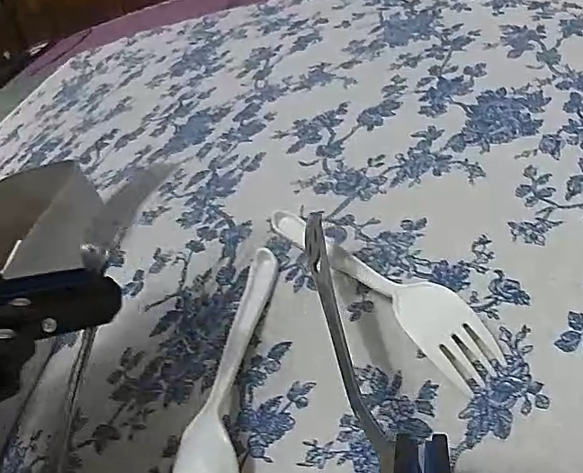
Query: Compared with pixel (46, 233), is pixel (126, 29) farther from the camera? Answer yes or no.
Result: Yes
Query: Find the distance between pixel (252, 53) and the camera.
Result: 506 mm
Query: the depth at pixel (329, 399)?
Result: 203 mm
